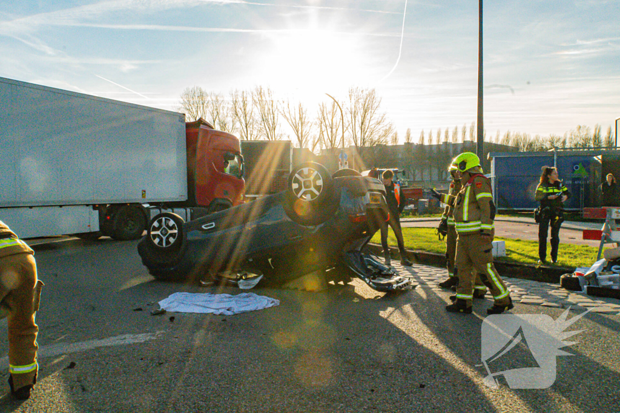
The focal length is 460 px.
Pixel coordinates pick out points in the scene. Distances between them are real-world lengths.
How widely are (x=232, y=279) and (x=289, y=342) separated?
2.49 meters

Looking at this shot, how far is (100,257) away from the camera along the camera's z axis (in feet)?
31.5

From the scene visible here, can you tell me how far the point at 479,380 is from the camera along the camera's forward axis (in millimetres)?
3133

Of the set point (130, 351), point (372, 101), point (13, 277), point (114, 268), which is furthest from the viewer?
point (372, 101)

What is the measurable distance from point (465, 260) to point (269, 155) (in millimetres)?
19977

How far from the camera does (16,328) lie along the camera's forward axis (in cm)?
288

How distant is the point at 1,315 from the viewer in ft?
9.27

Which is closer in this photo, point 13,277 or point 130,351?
point 13,277

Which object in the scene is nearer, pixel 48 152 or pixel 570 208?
pixel 48 152

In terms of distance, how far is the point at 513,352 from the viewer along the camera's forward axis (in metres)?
3.69

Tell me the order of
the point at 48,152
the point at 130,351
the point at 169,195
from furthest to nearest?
the point at 169,195
the point at 48,152
the point at 130,351

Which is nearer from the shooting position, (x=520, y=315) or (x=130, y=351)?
(x=130, y=351)

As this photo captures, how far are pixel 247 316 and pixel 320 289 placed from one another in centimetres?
156

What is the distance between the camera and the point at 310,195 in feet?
18.3

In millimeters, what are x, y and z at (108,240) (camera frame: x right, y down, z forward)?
(-5955, 1003, 13484)

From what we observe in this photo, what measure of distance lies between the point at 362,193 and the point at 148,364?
3228 millimetres

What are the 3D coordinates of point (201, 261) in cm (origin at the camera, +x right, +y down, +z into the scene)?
(-152, 77, 636)

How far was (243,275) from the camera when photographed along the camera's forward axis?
6.30 metres

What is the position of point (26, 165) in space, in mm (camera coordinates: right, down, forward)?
(-6320, -904, 10156)

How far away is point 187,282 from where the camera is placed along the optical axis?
6664 millimetres

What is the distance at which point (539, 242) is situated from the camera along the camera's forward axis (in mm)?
7801

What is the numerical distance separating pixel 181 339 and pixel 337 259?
92.9 inches

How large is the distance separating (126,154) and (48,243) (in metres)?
3.30
